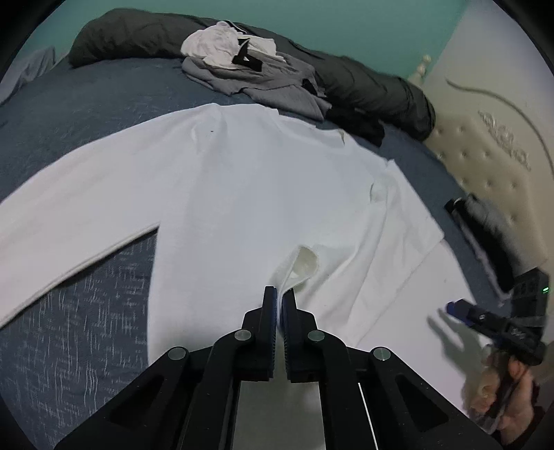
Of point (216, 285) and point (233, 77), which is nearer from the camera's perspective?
point (216, 285)

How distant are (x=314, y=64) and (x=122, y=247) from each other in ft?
2.899

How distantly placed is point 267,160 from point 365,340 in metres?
0.230

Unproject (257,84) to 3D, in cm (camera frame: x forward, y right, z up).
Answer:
(45.3, -5.4, 39.0)

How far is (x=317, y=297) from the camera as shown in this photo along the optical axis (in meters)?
0.173

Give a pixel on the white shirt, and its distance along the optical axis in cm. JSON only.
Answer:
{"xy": [242, 194], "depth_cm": 20.1}

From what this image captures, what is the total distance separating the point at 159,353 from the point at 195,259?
72 millimetres

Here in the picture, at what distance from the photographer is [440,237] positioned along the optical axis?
33.9cm

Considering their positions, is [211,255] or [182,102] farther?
[182,102]

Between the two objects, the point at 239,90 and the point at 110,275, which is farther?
the point at 239,90

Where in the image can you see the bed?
[80,104]

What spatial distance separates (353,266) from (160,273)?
175mm

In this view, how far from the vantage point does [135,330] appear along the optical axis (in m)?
0.110

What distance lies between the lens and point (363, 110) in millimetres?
781

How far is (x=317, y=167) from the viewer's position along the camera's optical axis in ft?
0.984

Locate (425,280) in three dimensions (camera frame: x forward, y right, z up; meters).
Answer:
(0.249, 0.212, -0.067)

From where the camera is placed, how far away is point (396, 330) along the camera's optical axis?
0.597 feet

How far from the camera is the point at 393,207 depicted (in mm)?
329

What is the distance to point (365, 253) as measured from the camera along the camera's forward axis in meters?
0.222
